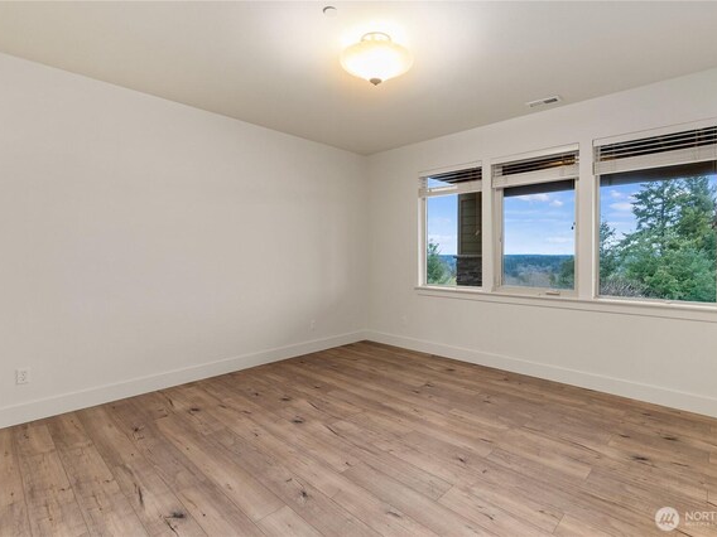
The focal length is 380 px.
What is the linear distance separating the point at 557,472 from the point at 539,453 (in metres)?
0.21

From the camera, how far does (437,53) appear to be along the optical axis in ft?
8.59

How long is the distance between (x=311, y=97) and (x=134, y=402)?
3047 mm

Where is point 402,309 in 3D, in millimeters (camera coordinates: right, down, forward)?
(586, 549, 5054)

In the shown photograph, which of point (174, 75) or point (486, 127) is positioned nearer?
point (174, 75)

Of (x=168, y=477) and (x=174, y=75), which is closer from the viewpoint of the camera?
(x=168, y=477)

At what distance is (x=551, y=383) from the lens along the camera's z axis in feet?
11.8

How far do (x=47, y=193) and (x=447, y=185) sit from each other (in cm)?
387

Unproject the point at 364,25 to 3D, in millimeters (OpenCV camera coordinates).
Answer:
(37, -1489, 2324)

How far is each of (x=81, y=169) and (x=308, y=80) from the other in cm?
196

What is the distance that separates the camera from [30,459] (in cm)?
237

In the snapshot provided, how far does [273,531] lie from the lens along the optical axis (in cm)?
173

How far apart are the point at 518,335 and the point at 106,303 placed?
12.7 feet

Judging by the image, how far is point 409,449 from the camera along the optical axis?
8.03 ft

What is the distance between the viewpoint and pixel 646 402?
10.1 feet

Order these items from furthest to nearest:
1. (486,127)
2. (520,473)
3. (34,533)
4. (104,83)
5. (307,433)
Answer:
(486,127), (104,83), (307,433), (520,473), (34,533)

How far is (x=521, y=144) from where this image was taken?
385 centimetres

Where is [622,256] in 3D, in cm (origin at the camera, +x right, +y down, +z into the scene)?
(240, -11, 338)

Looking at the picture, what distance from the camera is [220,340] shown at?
3967mm

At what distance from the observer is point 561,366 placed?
3625 millimetres

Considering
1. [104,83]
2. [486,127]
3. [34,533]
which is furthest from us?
[486,127]

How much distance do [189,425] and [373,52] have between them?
2.85 metres

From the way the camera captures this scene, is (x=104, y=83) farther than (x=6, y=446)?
Yes
